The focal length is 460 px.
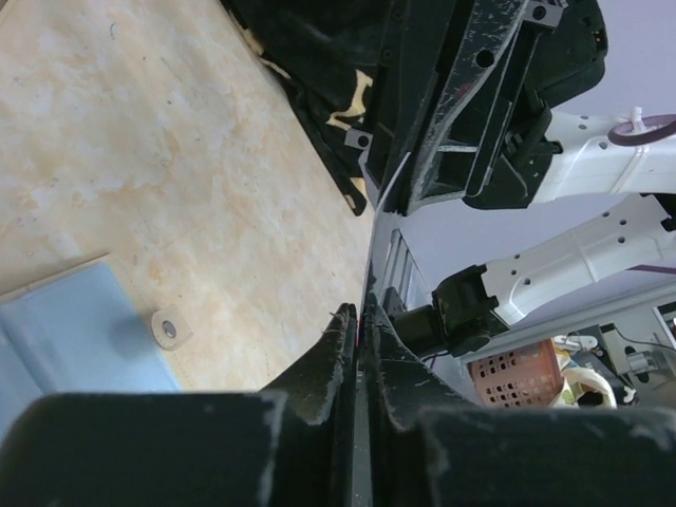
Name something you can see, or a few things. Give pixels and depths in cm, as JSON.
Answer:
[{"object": "card holder", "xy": [21, 349], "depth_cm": 19.6}]

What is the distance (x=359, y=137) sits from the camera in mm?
248

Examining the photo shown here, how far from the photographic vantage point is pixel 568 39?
0.26m

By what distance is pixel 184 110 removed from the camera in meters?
0.37

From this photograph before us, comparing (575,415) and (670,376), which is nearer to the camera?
(575,415)

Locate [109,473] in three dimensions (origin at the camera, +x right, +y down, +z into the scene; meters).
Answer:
(-0.015, 0.015, 0.031)

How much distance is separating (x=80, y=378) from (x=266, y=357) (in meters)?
0.15

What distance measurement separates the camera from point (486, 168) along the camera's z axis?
0.23m

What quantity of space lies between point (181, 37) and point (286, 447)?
1.467 ft

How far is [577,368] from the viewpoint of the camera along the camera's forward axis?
2.983 ft

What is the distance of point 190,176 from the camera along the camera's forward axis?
1.142 feet

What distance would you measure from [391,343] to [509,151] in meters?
0.26

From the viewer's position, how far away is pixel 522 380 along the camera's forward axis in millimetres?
907

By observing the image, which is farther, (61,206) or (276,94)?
(276,94)

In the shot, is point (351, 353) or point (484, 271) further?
point (484, 271)

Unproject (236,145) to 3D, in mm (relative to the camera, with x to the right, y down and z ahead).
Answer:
(-94, -101, 431)

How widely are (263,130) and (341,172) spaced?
190 millimetres

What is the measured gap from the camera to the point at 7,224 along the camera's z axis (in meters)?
0.21
